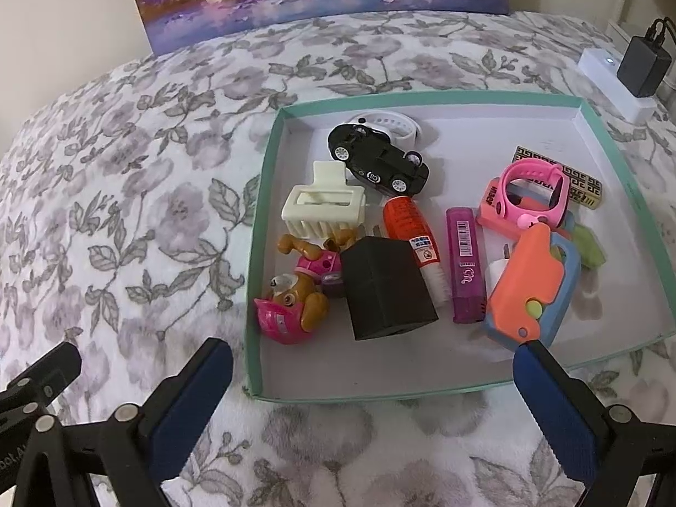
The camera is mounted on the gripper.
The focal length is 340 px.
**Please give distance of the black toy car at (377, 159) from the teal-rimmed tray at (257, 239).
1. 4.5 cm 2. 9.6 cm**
2

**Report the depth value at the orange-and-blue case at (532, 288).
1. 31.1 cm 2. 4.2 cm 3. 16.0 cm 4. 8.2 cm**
3

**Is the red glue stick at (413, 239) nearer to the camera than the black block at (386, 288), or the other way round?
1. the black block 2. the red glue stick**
1

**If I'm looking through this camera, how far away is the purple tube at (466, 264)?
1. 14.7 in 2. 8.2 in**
2

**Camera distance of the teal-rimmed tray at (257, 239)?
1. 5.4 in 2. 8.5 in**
2

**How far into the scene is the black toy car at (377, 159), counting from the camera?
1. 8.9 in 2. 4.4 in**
1

